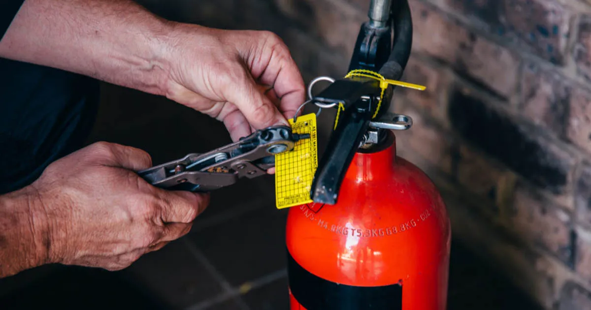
1. Would a 1.7 cm slot accommodate the yellow inspection tag at (297, 166) widthwise?
nope
2. The yellow inspection tag at (297, 166) — real length (cm)?
7.8
3. Distance of the yellow inspection tag at (297, 166) from the lens (cm)?
85.2
